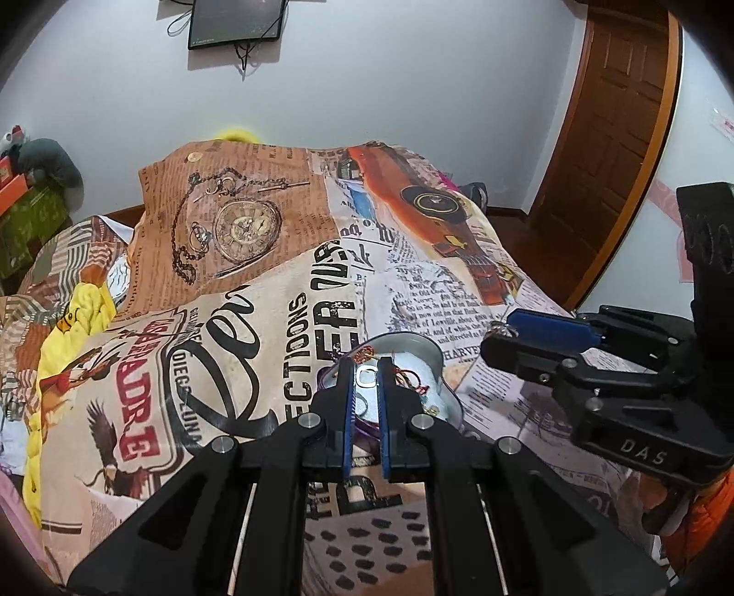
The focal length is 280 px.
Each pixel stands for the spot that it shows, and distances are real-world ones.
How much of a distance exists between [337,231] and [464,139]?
1456mm

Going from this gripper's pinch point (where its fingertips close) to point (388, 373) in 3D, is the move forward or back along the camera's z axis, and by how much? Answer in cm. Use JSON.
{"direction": "back", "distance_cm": 2.1}

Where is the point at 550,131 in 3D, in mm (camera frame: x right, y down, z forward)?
(1363, -1219, 1507)

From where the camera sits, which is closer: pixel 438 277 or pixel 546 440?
pixel 546 440

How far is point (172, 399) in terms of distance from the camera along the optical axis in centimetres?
17.6

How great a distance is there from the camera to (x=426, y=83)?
1.135 meters

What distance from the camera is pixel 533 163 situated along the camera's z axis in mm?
1717

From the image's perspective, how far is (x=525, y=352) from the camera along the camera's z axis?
116 mm

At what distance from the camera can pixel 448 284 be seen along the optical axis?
32.6cm

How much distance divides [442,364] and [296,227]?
0.345 metres

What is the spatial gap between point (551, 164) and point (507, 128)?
0.492m

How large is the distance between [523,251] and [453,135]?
0.888 meters

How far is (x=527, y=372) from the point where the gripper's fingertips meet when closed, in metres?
0.075

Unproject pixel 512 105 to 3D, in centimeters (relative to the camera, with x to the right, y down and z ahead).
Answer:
(92.3, -120.9, 131.9)

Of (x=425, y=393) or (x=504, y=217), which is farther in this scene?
(x=504, y=217)

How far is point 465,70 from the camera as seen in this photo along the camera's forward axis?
110.7cm

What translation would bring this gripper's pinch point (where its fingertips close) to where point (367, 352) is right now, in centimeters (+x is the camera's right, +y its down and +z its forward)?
(0.0, 0.9, 8.2)

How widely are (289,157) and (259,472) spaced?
2.373 feet

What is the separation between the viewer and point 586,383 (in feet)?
0.264

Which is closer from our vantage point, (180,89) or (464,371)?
(464,371)

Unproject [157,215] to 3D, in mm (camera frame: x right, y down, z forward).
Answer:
(-404, -153, 414)

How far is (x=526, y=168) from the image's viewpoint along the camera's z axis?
173.0 cm

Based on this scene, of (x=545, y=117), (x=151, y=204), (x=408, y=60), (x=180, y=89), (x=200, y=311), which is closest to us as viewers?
(x=200, y=311)

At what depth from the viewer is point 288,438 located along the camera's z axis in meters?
0.072

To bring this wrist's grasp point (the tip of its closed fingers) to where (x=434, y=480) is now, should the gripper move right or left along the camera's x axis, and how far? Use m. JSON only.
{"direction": "right", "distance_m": 0.017}

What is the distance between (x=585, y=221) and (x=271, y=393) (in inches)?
80.74

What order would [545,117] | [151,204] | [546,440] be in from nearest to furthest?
[546,440]
[151,204]
[545,117]
